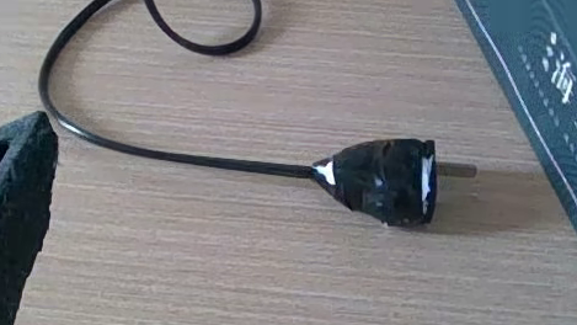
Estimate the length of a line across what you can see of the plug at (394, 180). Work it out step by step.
True size ≈ 3.1 cm
Opposite edges: (394, 139), (394, 224)
Size in pixels = 224 − 139 = 85 px
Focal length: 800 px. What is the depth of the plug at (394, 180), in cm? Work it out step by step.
Distance from the camera = focal length × true size ÷ size in pixels = 800 × 3.1 ÷ 85 = 29.2 cm
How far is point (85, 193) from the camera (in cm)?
30.3
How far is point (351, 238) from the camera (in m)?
0.288
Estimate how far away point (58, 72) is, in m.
0.350
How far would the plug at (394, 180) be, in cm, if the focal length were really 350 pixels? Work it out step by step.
Distance from the camera = focal length × true size ÷ size in pixels = 350 × 3.1 ÷ 85 = 12.8 cm
